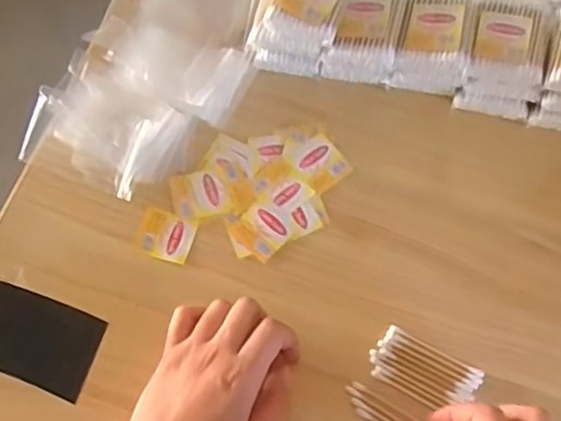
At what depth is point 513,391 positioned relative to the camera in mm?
464

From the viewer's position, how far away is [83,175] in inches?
20.45

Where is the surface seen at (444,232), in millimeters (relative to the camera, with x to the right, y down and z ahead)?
(125, 17, 501)

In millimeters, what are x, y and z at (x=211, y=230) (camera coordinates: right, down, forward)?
(-55, 16, 506)

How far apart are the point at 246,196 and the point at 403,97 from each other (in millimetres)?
158

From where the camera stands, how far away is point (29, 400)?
1.495ft

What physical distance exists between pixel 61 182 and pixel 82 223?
42mm

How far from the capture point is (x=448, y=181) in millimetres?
524

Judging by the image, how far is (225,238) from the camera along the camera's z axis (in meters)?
0.502

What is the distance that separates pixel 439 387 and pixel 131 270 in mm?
244

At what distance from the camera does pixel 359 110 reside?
54.8 centimetres

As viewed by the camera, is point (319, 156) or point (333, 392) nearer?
point (333, 392)

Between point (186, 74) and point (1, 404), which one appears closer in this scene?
point (1, 404)

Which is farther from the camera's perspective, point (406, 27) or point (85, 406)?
point (406, 27)

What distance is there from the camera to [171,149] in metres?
0.524

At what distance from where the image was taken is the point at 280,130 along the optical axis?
21.12 inches

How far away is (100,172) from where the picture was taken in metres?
0.519

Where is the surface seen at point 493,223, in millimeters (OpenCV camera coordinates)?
(163, 11, 505)

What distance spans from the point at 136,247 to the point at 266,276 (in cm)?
10.4

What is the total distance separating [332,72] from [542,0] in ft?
0.577

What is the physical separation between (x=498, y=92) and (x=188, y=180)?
0.840 ft
